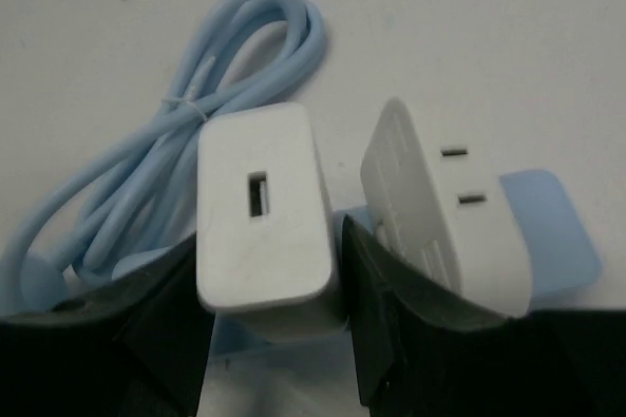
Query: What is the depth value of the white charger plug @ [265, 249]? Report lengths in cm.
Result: 8.9
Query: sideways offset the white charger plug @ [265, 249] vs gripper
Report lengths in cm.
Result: left 0.1
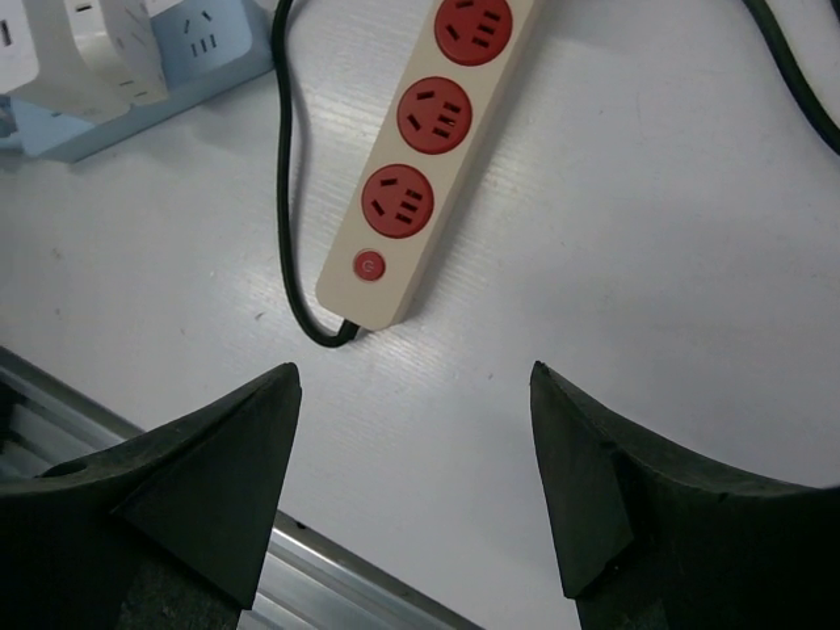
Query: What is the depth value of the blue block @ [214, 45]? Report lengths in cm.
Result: 28.2
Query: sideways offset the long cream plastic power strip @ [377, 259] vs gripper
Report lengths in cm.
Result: left 2.2
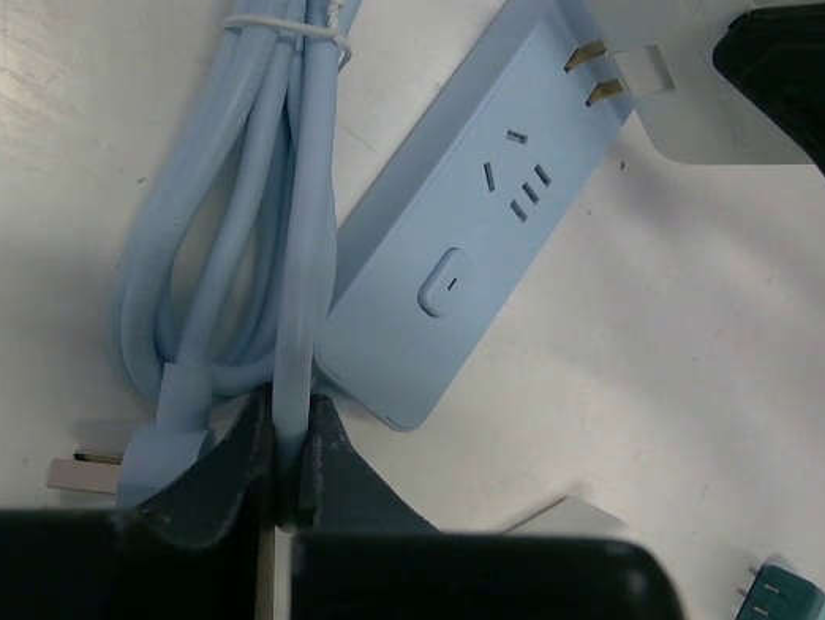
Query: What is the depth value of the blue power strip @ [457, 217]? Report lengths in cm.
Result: 15.6
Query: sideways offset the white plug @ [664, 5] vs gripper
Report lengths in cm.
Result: right 7.9
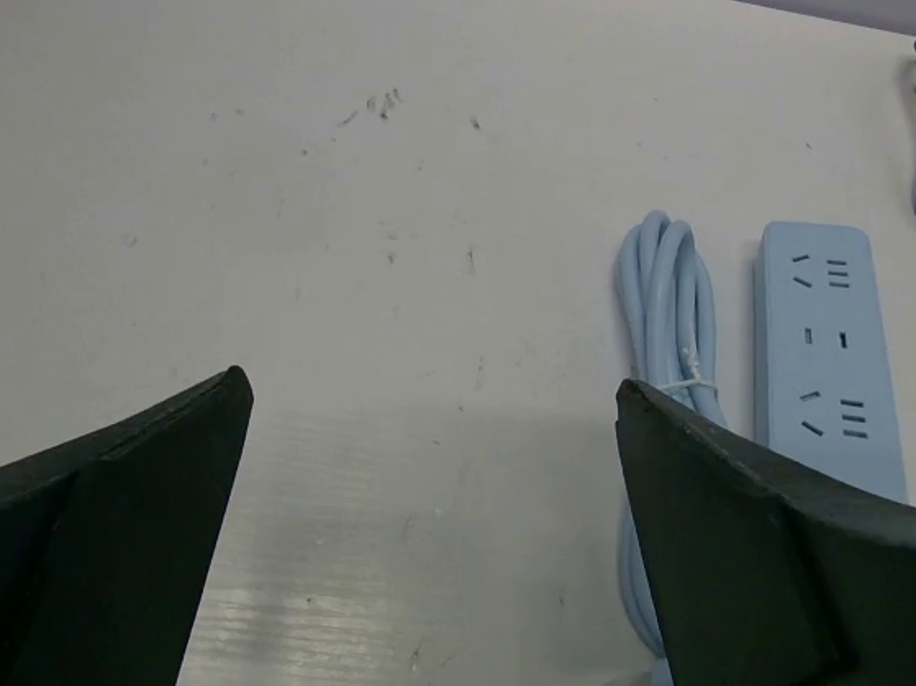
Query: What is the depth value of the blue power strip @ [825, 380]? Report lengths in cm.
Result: 24.0
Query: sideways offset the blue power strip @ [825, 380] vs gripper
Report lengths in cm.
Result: right 14.4
